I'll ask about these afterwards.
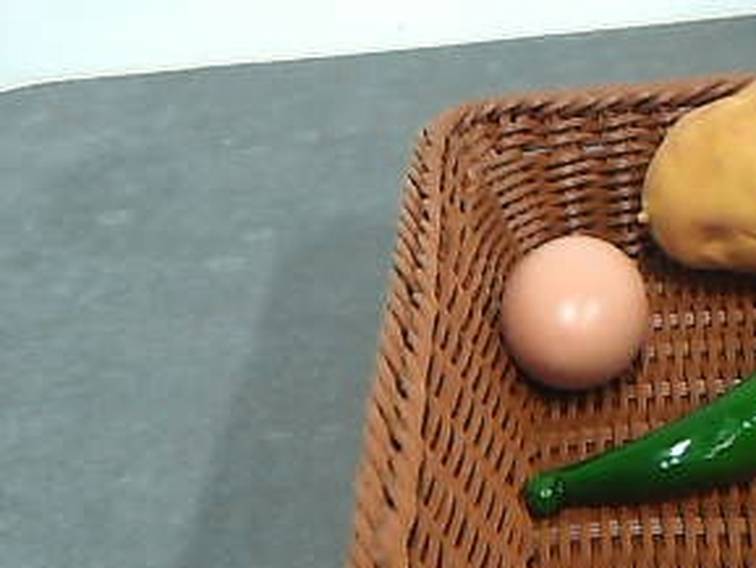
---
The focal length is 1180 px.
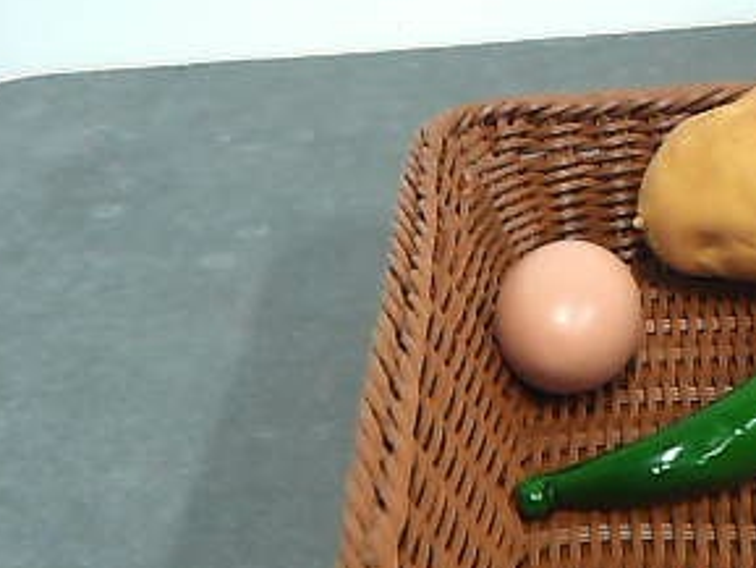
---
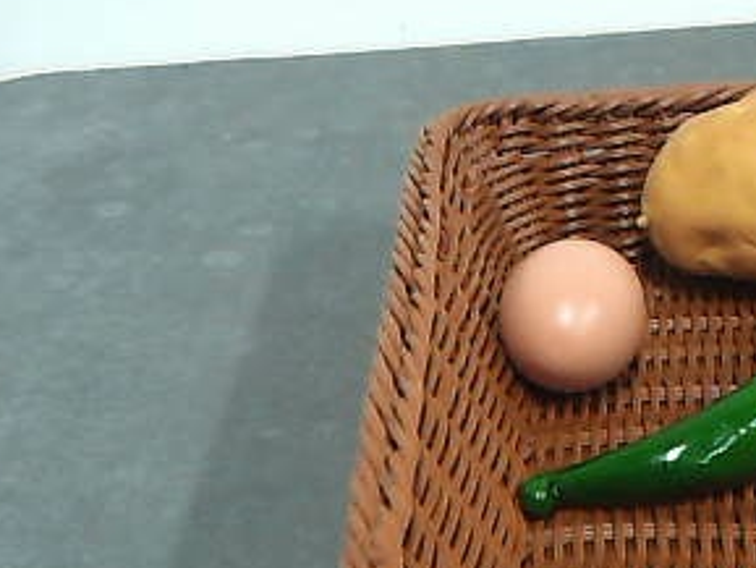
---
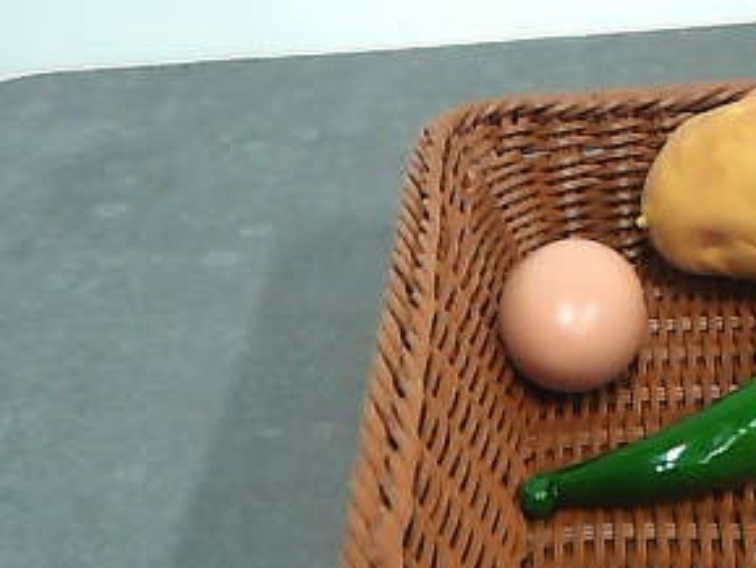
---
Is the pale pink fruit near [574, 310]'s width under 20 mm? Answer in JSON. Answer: {"estimate": false}
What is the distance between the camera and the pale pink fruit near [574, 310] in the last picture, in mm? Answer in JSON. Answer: {"estimate_mm": 337}
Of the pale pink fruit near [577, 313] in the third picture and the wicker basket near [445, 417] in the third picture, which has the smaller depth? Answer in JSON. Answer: {"estimate": "wicker basket"}
